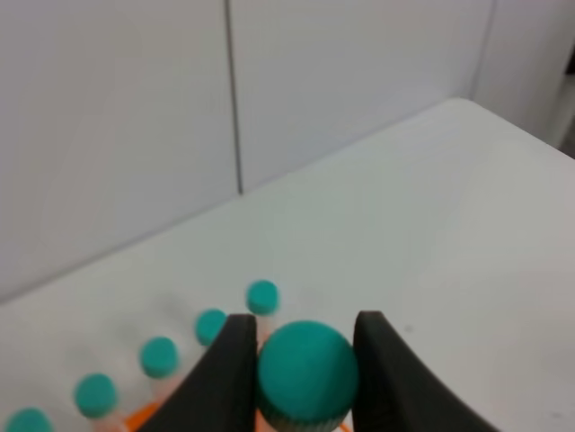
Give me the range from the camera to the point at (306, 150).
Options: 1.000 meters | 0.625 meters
0.625 meters

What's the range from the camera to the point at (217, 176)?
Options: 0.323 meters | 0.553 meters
0.553 meters

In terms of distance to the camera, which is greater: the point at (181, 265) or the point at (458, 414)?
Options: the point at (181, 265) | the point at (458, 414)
the point at (181, 265)

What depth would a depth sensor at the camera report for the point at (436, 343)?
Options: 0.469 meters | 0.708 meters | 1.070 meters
0.469 meters

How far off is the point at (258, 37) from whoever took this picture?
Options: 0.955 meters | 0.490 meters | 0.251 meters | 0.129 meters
0.490 meters

